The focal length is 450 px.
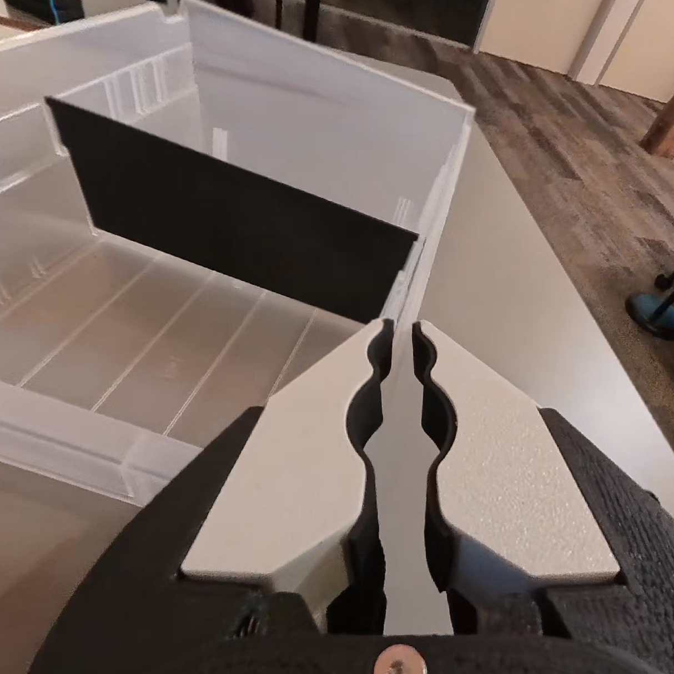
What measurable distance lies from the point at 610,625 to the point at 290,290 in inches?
9.27

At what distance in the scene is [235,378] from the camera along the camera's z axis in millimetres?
247

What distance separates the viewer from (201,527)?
0.073 m

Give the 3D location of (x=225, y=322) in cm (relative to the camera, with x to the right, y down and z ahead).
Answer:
(-6.1, -0.7, 27.1)

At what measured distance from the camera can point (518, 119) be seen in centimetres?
279.8

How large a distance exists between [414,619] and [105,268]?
0.248m

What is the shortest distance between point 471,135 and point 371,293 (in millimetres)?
397

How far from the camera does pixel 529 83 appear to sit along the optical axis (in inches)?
132.74

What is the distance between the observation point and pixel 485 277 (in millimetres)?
355

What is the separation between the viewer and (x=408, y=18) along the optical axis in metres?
3.534

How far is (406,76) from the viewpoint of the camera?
0.649m

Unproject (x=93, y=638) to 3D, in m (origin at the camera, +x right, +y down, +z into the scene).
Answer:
(-0.030, 0.039, 0.060)

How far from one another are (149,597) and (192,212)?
0.713 ft

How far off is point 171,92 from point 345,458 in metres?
0.311

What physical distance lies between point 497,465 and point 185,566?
0.053 metres

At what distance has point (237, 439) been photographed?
9.1cm

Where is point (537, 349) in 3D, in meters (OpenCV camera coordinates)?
(0.147, 0.010, 0.307)

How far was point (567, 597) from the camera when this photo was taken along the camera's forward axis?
0.055 metres
